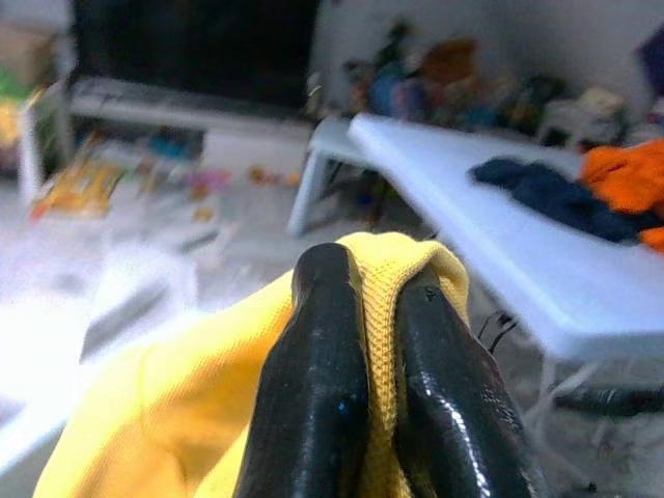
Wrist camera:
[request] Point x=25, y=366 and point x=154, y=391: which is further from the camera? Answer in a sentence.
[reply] Of point x=25, y=366 and point x=154, y=391, the camera is farther from point x=25, y=366.
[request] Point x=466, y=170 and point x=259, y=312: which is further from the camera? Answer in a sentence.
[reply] Of point x=466, y=170 and point x=259, y=312, the camera is farther from point x=466, y=170.
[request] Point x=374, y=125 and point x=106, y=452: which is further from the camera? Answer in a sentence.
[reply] Of point x=374, y=125 and point x=106, y=452, the camera is farther from point x=374, y=125.
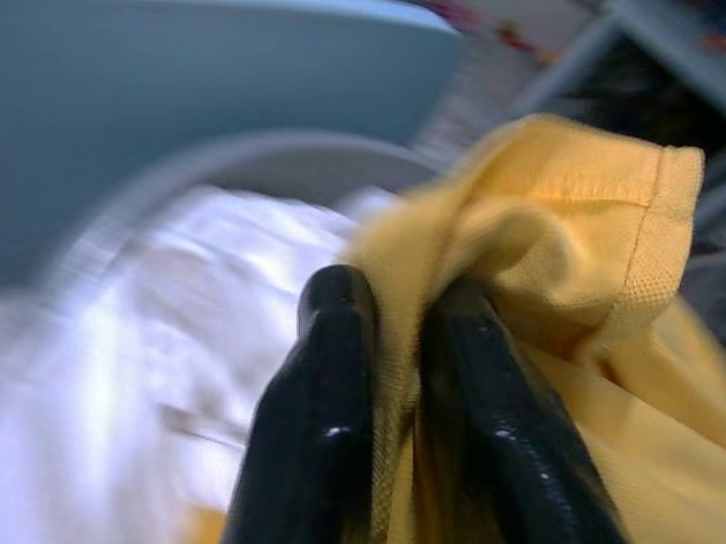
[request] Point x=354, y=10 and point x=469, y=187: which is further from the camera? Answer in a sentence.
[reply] Of point x=354, y=10 and point x=469, y=187, the camera is farther from point x=354, y=10.
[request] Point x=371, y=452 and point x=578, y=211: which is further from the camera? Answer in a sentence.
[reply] Of point x=371, y=452 and point x=578, y=211, the camera is farther from point x=578, y=211.
